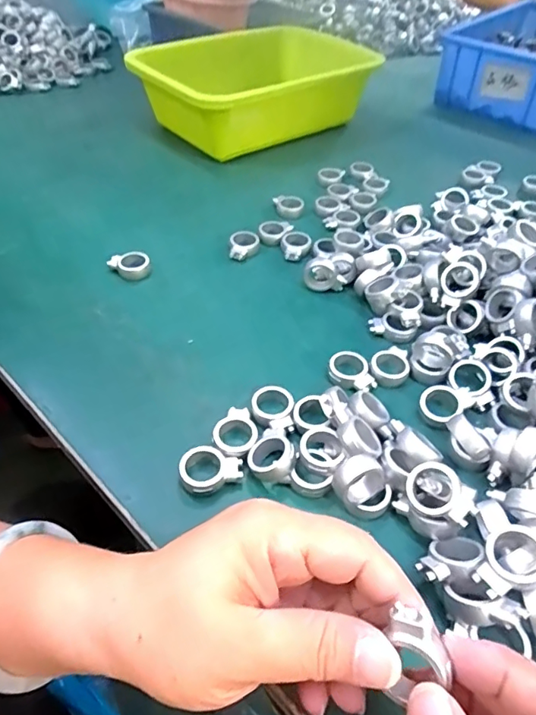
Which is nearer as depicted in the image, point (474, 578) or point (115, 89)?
point (474, 578)

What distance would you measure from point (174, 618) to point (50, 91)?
741 millimetres

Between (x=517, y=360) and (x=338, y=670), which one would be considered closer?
(x=338, y=670)

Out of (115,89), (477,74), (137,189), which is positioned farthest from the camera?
(115,89)

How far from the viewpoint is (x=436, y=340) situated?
317mm

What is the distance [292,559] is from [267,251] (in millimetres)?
305

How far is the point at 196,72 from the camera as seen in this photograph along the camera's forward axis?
628 millimetres

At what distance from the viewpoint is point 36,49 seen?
0.702 meters

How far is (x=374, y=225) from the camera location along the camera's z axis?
0.448 metres

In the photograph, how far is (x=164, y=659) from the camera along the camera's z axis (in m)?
0.163

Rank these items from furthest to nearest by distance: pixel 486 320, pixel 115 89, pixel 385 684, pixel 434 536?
pixel 115 89 > pixel 486 320 > pixel 434 536 > pixel 385 684

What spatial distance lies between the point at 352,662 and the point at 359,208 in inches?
15.93

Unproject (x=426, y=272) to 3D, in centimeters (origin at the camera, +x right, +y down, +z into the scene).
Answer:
(11.7, -6.3, 36.8)

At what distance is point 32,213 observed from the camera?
0.452m

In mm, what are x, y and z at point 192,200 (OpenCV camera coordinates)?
(-74, -154, 486)

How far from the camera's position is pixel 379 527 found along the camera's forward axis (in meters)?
0.259

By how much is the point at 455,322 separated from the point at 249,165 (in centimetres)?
30.6

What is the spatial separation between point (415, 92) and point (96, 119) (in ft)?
1.630

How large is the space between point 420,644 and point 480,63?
27.42 inches

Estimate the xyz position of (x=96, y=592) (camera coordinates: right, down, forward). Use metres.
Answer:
(-0.064, 0.087, 0.184)

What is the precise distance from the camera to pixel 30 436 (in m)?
1.116

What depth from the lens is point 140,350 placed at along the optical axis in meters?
0.340

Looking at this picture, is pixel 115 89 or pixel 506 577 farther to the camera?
pixel 115 89
